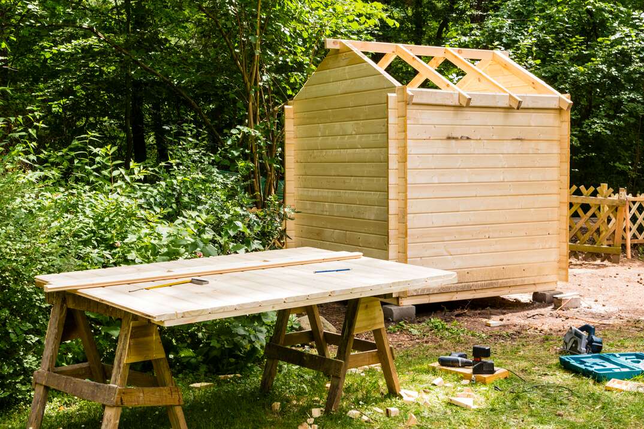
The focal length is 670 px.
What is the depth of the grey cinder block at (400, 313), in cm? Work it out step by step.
Edge pixels: (383, 313), (415, 313)
True size ≈ 37.3 cm
Apparent size = 415 - 383 = 32 px
Distance = focal length · true size / apparent size = 670 · 37.3 / 32 = 781.0 cm
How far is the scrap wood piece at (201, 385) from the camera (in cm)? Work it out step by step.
Edge pixels: (189, 386), (214, 384)
True size ≈ 19.3 cm
Apparent size = √((214 - 189)² + (386 - 384)²) = 25 px
Distance = focal length · true size / apparent size = 670 · 19.3 / 25 = 517.2 cm
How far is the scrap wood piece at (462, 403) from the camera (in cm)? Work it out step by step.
Edge pixels: (449, 401), (473, 403)
True size ≈ 17.9 cm
Apparent size = √((473 - 449)² + (403 - 401)²) = 24 px
Distance = focal length · true size / apparent size = 670 · 17.9 / 24 = 499.7 cm
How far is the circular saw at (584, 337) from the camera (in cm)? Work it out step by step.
Edge pixels: (563, 340), (602, 340)
True size ≈ 36.4 cm
Apparent size = 602 - 563 = 39 px
Distance = focal length · true size / apparent size = 670 · 36.4 / 39 = 625.3 cm
